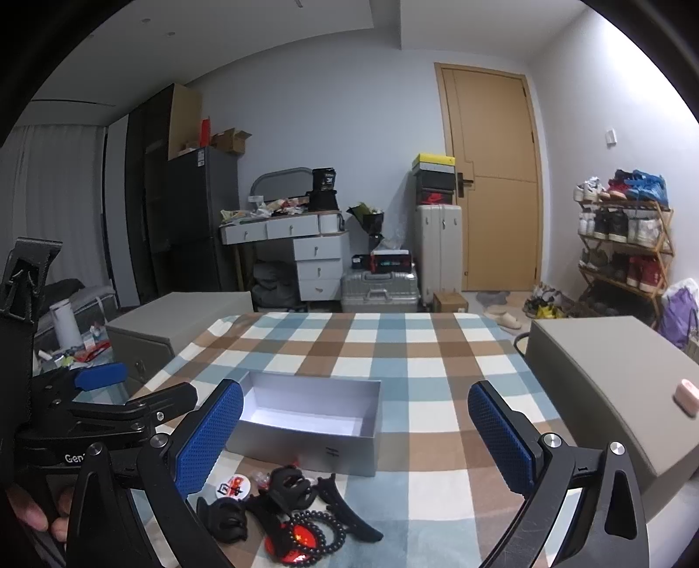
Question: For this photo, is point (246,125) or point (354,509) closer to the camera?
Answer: point (354,509)

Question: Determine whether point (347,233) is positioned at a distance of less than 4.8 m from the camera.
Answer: Yes.

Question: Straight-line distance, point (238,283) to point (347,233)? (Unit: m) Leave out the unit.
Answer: 1.02

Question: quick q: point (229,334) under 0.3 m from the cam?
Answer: No.

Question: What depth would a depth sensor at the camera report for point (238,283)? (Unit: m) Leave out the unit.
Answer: 2.16

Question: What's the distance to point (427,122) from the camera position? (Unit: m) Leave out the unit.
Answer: 1.82

